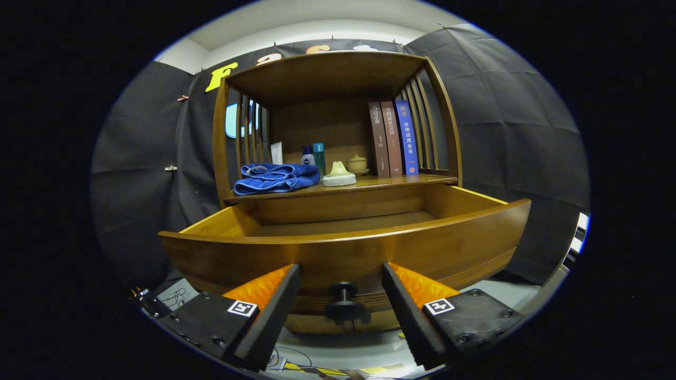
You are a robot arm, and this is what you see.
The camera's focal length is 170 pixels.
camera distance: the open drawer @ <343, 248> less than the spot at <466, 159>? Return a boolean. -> True
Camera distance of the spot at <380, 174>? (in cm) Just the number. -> 50.7
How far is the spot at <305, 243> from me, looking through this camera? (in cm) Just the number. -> 13.3
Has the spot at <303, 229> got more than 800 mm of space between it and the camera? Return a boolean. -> False
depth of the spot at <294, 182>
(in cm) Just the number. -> 34.0
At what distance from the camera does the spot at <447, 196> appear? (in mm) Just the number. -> 343
